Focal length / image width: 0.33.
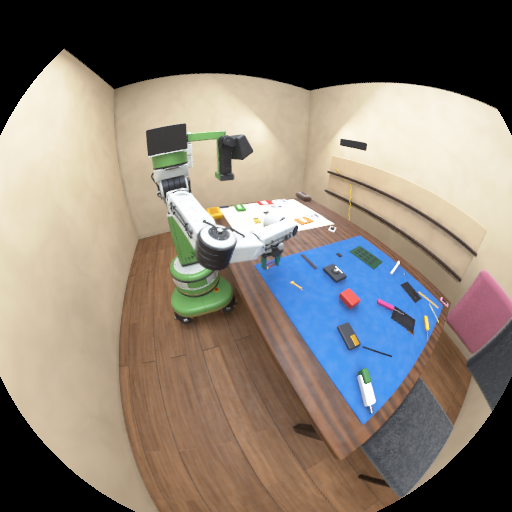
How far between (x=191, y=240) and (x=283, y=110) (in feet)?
10.15

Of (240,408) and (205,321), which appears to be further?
(205,321)

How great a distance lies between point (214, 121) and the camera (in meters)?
1.95

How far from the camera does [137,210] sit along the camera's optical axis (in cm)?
223.0

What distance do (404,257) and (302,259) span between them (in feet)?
5.87

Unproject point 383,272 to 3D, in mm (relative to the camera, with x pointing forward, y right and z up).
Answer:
(876, 816, -106)

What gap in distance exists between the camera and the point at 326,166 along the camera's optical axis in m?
2.51

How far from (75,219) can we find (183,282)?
3.612ft

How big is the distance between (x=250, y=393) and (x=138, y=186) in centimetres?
291.2

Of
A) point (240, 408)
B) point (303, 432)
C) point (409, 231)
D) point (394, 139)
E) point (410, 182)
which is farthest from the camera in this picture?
point (394, 139)

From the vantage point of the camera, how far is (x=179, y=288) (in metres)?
1.25

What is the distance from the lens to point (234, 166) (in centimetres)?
252.8

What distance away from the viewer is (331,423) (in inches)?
12.29

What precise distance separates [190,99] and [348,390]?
10.582ft

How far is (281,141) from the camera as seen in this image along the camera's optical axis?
2539 mm

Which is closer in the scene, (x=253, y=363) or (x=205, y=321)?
(x=253, y=363)

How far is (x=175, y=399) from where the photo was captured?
2.680ft

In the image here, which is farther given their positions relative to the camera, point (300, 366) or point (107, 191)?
point (107, 191)

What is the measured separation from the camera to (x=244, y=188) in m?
2.83

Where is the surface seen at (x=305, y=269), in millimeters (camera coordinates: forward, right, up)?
(899, 269, -73)

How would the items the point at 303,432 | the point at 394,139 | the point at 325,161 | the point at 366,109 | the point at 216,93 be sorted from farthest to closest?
the point at 325,161
the point at 216,93
the point at 366,109
the point at 394,139
the point at 303,432

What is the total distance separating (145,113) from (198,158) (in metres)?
1.16

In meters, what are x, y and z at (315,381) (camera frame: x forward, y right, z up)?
(0.446, 0.202, -0.427)
